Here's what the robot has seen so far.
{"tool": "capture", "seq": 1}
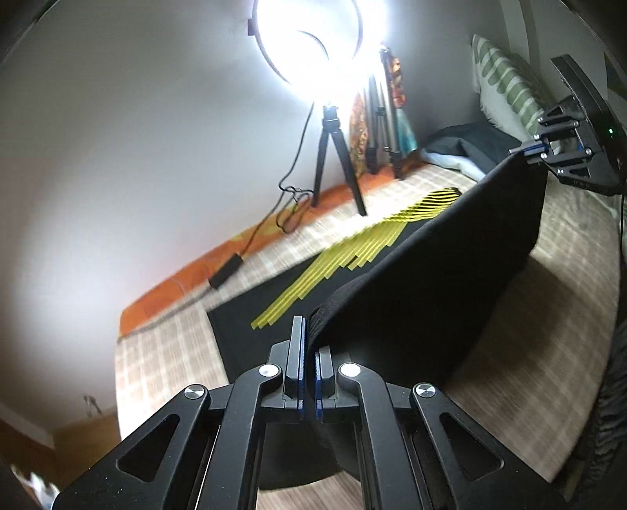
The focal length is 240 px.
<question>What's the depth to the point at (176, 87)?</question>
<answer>23.6 centimeters</answer>
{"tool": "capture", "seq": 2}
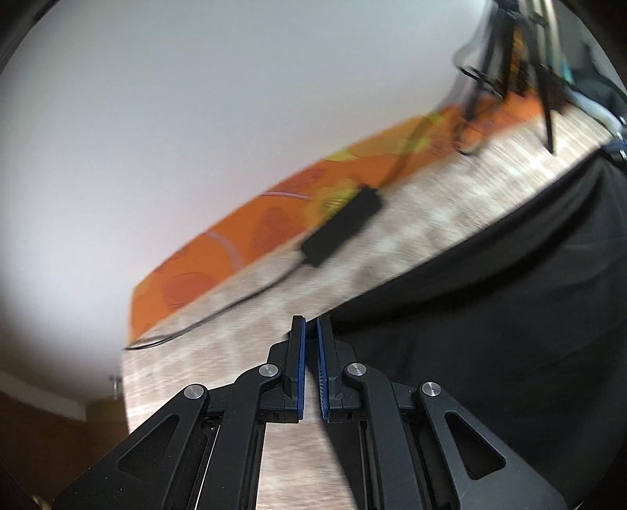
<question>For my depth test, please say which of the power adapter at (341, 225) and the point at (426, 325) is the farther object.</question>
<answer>the power adapter at (341, 225)</answer>
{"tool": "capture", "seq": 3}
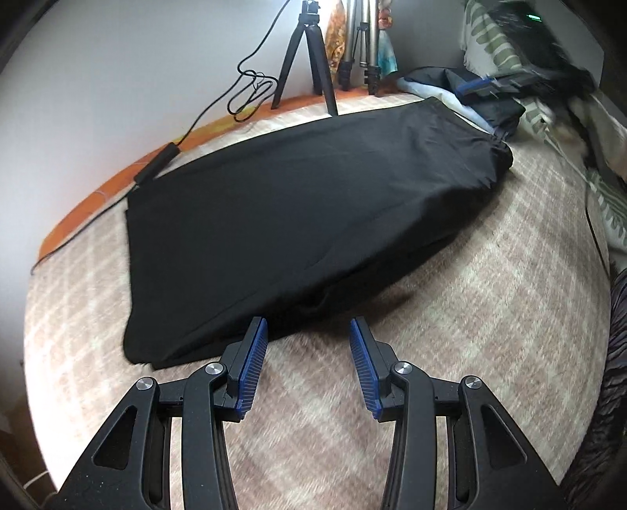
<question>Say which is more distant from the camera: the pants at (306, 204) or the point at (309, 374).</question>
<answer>the pants at (306, 204)</answer>
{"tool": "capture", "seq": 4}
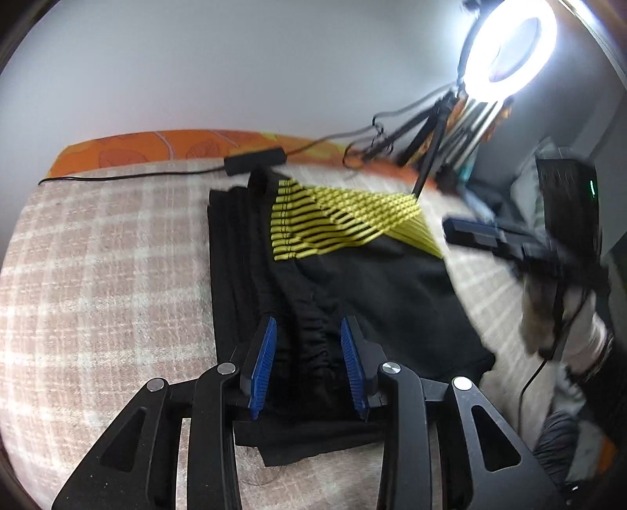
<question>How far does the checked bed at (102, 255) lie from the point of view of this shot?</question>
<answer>12.9 centimeters</answer>
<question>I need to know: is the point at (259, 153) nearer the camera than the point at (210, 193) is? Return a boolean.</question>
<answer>false</answer>
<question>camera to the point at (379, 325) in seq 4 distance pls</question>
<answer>17.7 centimeters</answer>
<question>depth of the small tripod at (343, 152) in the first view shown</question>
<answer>36.1 centimeters</answer>
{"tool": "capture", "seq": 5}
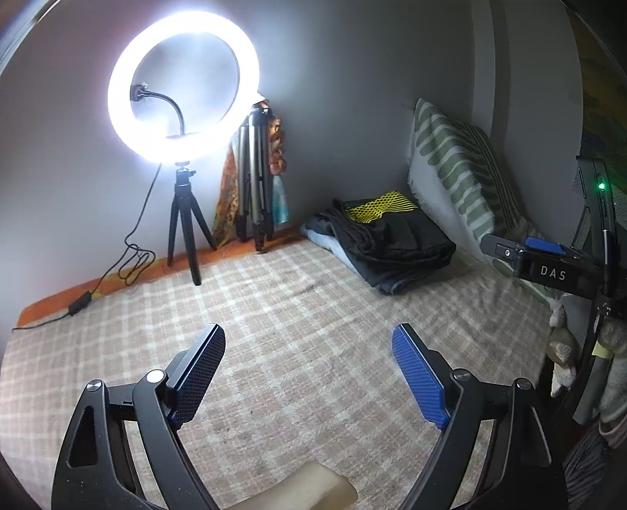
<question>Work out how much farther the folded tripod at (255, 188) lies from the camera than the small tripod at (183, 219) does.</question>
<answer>7.2 centimeters</answer>
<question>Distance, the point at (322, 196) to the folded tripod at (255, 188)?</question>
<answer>21.8 centimeters</answer>
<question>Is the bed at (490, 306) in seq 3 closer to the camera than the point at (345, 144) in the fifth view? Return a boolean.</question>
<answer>true</answer>
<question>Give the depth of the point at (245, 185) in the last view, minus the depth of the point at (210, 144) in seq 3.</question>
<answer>18.7 centimeters</answer>
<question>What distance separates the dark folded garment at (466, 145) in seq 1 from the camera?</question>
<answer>37.4 centimeters</answer>
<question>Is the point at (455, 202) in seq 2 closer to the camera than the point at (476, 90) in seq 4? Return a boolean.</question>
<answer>true</answer>
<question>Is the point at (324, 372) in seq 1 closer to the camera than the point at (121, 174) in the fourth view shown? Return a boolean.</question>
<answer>true</answer>
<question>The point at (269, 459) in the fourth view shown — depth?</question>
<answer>9.9 centimeters</answer>
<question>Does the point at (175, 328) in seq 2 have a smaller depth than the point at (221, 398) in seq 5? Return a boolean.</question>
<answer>true</answer>
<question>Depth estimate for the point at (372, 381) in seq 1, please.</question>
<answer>7.2 centimeters</answer>
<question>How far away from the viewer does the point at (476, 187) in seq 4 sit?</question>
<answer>45.1 centimeters</answer>
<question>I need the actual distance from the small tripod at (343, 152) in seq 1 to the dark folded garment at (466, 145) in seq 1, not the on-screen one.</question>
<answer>27.1 centimeters</answer>
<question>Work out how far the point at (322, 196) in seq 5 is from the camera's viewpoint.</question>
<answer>60.3 centimeters</answer>
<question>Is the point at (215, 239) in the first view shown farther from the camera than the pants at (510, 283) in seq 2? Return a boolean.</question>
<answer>true</answer>
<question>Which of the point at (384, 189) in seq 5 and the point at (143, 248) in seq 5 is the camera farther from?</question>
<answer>the point at (384, 189) in seq 5</answer>
